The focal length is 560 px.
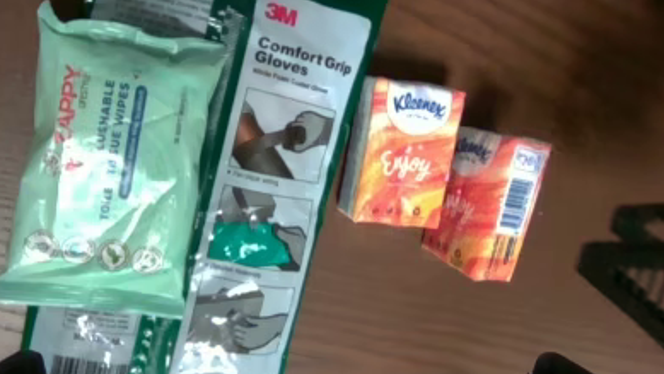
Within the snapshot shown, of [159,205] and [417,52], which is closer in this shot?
[159,205]

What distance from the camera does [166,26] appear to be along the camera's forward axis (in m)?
0.240

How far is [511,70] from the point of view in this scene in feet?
1.074

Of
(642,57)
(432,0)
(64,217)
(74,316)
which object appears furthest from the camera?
(642,57)

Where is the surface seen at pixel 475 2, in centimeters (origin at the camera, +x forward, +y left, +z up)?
(30.9, -7.7, 10.0)

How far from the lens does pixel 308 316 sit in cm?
31.6

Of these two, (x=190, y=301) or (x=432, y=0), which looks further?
(x=432, y=0)

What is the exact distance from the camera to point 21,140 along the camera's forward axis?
24.1 centimetres

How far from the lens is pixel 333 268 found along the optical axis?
31.5 centimetres

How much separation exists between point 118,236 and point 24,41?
0.313 ft

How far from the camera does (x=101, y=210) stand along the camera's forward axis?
0.754 feet

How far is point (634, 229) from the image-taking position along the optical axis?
11.85 inches

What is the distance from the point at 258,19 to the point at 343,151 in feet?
0.265

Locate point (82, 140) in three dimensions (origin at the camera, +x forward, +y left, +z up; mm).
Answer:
(218, 102, 19)

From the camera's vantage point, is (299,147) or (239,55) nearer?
(239,55)

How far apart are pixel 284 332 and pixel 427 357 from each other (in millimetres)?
109

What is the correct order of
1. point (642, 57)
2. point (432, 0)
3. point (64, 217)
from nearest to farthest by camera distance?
point (64, 217) < point (432, 0) < point (642, 57)

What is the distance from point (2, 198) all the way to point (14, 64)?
62 millimetres

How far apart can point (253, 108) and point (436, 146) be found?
0.094 meters

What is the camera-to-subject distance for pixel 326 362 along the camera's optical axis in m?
0.327

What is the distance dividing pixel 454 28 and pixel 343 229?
0.125m

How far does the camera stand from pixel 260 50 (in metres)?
0.256

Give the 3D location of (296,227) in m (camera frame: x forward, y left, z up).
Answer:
(0.281, 0.019, -0.021)
